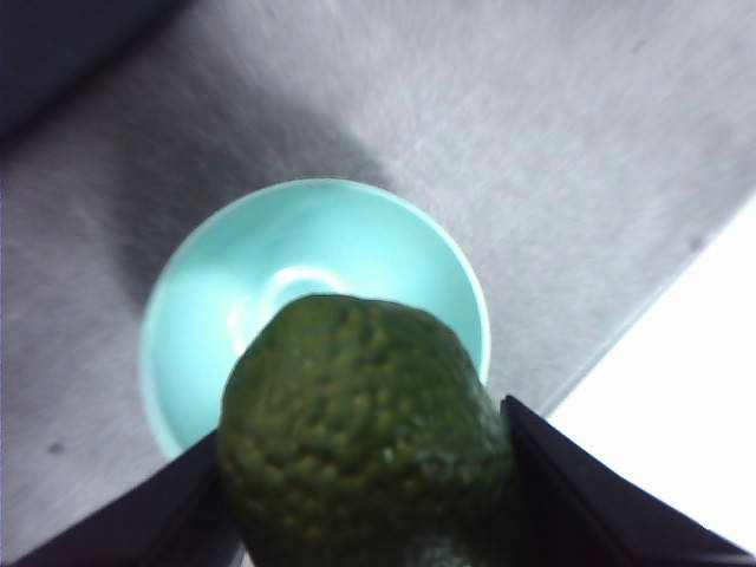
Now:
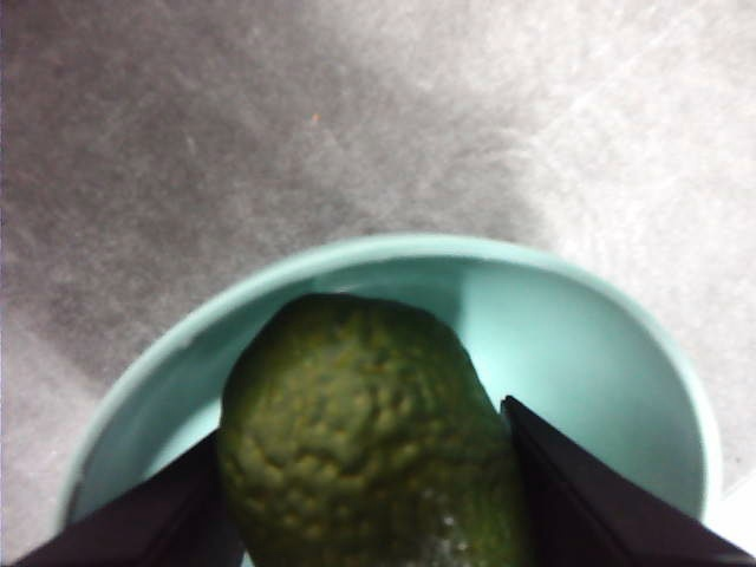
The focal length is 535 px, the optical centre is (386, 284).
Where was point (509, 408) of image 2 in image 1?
on the gripper
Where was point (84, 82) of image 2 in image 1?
[143, 131]
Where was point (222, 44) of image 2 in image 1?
[219, 112]
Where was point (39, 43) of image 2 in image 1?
[119, 111]
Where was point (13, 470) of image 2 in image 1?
[79, 372]
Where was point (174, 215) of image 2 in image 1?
[190, 205]
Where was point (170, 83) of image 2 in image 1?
[190, 132]
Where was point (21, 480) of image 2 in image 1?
[83, 379]
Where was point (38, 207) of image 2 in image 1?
[112, 200]
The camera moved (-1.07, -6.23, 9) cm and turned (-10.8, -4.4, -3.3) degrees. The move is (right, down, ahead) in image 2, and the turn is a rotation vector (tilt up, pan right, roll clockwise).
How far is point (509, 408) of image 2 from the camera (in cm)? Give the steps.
Match in image 1: it moves with the camera, so can't triangulate
Depth ≈ 11.3 cm
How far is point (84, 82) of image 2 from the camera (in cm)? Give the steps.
Match in image 1: (143, 131)
Lens distortion: small
Corrected for the turn = (143, 131) rotated by (10.8, 4.4, 3.3) degrees = (187, 8)
Parallax in x = 187 - 84 = 103 px
Pixels from centre = 187 - 386 = -199 px
Depth = (focal length * move right - pixels from centre * move ahead) / parallax = (535 * (-1.07) - (-199) * 9) / 103 = (-572.45 - (-1791)) / 103 = 1218.55 / 103 = 11.8 cm
